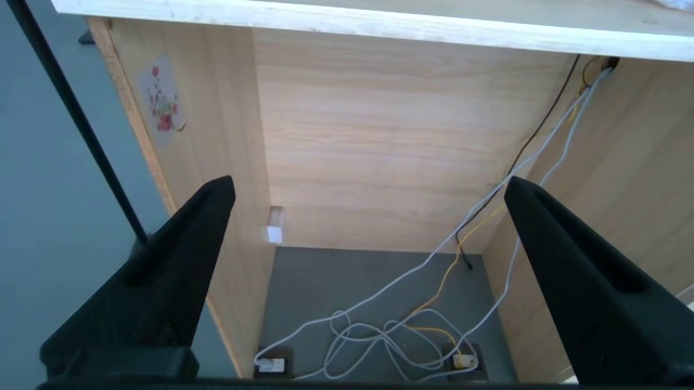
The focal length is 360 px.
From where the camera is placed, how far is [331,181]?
3.479 ft

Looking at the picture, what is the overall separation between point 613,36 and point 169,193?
40.3 centimetres

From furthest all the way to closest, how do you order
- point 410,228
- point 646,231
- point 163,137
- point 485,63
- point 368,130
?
1. point 410,228
2. point 368,130
3. point 485,63
4. point 646,231
5. point 163,137

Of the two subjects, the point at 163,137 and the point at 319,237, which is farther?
the point at 319,237

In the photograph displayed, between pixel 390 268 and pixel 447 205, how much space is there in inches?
11.83

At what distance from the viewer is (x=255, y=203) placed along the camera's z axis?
88.5 centimetres

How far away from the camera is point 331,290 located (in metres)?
1.195

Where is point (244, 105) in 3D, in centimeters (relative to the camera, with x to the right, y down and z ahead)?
(-19.9, -18.6, 70.2)

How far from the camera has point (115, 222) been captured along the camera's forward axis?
133.0 cm

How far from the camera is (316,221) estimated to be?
1.192 m

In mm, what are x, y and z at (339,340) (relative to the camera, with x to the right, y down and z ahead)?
(-22, 421, 1096)

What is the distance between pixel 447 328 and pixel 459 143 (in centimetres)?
58.4

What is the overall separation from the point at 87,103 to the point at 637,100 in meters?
1.710

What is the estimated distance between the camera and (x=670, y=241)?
0.639 metres

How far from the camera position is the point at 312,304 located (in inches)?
45.62

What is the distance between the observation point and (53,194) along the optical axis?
137.1 centimetres

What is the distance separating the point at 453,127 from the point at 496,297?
2.027 ft

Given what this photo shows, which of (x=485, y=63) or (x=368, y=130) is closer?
(x=485, y=63)

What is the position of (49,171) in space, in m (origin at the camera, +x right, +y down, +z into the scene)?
(-1.160, -0.117, 1.410)

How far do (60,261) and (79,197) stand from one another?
0.260 m

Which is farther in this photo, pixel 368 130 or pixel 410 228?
pixel 410 228

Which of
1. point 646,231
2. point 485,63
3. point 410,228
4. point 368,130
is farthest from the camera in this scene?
point 410,228

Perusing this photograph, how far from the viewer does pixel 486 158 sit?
1.011 meters
